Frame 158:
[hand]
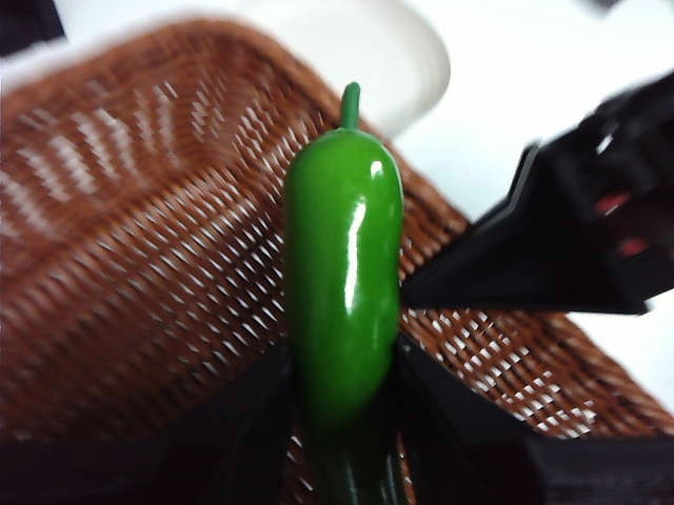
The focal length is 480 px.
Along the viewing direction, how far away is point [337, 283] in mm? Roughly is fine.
~108 millimeters
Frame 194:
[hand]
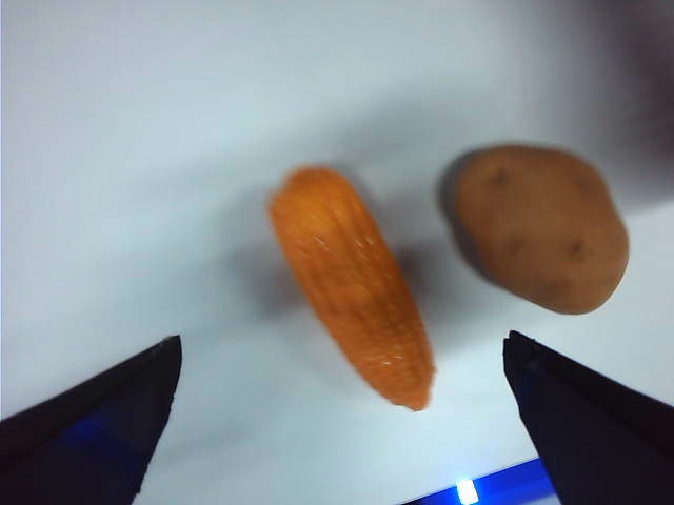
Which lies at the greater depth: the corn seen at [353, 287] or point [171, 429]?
point [171, 429]
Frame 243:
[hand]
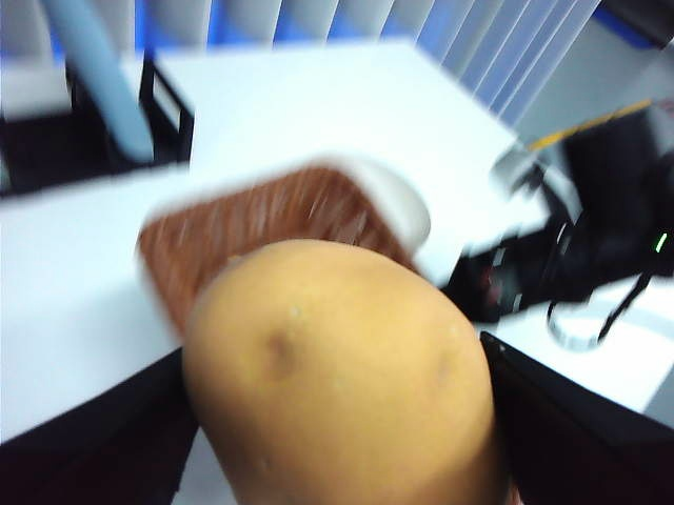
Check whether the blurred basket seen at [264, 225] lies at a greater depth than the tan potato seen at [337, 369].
yes
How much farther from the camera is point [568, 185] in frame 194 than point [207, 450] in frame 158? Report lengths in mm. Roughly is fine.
142 millimeters
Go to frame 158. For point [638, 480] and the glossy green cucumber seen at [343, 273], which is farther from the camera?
the glossy green cucumber seen at [343, 273]
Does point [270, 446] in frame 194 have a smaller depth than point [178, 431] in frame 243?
no
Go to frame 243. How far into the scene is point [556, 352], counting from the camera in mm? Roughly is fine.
~635 millimeters
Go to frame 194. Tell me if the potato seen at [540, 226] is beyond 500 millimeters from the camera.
no
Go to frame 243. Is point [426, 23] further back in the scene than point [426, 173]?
yes
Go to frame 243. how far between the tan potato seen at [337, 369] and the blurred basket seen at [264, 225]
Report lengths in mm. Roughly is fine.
~360 millimeters
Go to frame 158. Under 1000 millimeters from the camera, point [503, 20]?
yes
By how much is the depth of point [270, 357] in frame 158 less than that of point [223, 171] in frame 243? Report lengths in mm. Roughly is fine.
535 millimeters
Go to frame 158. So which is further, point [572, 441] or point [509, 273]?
point [509, 273]
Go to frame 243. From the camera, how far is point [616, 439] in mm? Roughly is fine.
~78 millimeters
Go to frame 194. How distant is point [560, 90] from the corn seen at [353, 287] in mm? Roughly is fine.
~165 millimeters
